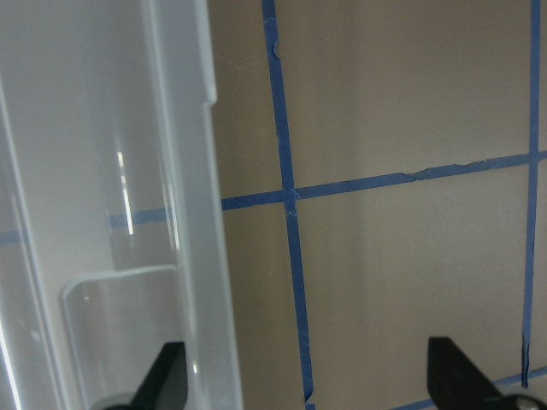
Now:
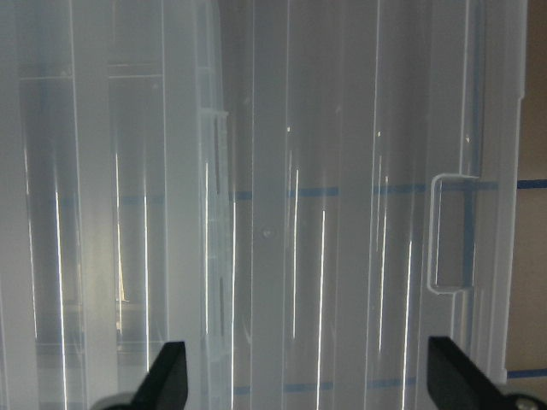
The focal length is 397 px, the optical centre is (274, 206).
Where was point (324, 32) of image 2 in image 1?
out of view
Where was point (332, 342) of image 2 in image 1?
out of view
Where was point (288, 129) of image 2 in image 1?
out of view
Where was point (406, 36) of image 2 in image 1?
out of view
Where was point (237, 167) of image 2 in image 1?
out of view
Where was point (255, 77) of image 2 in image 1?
out of view
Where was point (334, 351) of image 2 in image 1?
out of view
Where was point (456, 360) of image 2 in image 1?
on the gripper
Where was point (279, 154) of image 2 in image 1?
out of view
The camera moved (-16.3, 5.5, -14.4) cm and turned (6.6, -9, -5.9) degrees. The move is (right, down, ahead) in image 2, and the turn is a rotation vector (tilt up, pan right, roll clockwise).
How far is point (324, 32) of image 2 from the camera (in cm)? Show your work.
In image 1: out of view, so can't triangulate
Depth: about 44.0 cm
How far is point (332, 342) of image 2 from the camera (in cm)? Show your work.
In image 1: out of view, so can't triangulate
Depth: about 48.5 cm
